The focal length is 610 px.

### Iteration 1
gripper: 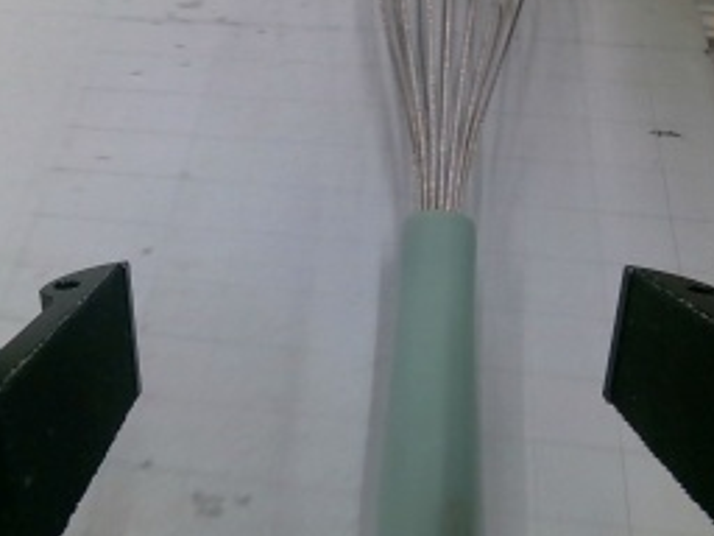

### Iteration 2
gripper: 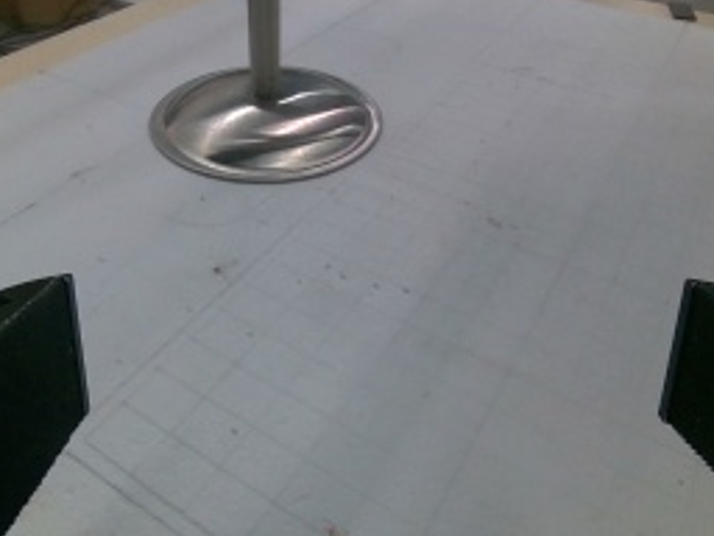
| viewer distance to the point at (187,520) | 0.196 m |
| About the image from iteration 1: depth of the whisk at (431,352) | 0.161 m |
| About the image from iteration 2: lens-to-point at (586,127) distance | 0.410 m |
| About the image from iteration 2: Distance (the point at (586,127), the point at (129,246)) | 0.300 m |
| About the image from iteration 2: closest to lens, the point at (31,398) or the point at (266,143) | the point at (31,398) |
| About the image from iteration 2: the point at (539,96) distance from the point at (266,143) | 0.205 m |
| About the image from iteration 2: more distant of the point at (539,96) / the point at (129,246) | the point at (539,96) |
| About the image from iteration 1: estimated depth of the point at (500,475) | 0.169 m |
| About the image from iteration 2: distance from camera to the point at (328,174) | 0.351 m |
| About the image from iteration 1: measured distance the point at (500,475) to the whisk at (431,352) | 0.041 m |
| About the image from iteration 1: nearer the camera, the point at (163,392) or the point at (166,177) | the point at (163,392) |
